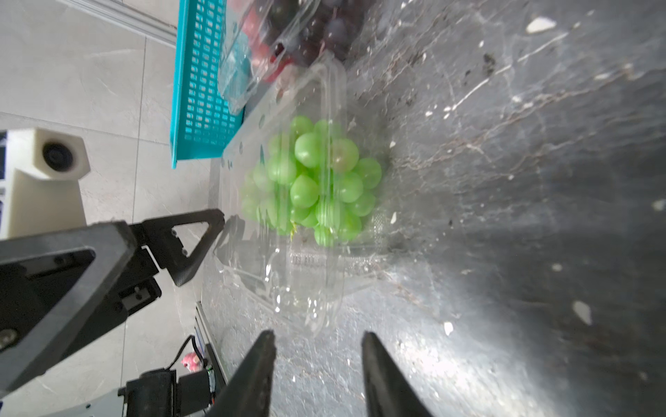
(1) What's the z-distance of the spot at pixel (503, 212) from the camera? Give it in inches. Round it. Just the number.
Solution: 4
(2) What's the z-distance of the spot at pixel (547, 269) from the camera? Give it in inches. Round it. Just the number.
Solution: 4
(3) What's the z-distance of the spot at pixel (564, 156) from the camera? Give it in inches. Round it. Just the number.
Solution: 3
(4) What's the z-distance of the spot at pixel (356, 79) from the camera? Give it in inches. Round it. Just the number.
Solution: 7
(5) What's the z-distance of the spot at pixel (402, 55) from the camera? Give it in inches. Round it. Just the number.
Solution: 6
